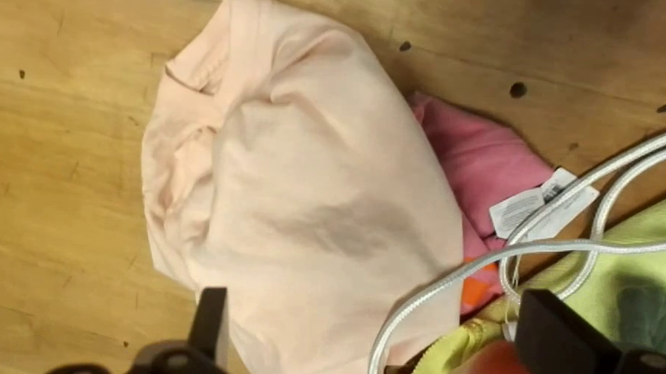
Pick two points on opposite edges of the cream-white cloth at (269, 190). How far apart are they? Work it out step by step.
Physical size ≈ 20.0 cm
Opposite edges: (146, 129), (438, 274)
Apparent size = √((438 − 146)² + (274 − 129)²) = 326 px
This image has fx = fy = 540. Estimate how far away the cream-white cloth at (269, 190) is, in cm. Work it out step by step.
Distance from the camera = focal length × physical size / apparent size = 540 × 20.0 / 326 = 33.1 cm
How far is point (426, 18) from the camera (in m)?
0.305
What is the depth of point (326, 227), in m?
0.307
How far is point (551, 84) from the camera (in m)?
0.309
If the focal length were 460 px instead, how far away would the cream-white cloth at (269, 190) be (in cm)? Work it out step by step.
Distance from the camera = focal length × physical size / apparent size = 460 × 20.0 / 326 = 28.2 cm
